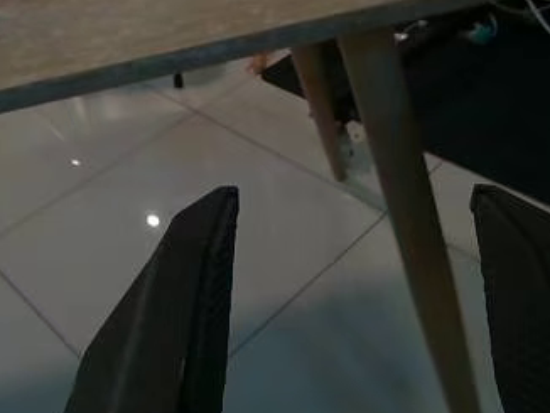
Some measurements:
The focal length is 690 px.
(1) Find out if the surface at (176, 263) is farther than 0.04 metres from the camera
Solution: yep
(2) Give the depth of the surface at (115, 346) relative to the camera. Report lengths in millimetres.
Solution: 76 millimetres
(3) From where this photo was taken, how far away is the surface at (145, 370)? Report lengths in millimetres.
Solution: 72 millimetres
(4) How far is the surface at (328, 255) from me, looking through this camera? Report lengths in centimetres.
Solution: 121.0 centimetres
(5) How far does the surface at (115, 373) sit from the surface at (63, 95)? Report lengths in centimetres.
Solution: 34.8 centimetres
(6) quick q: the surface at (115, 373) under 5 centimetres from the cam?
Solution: nope
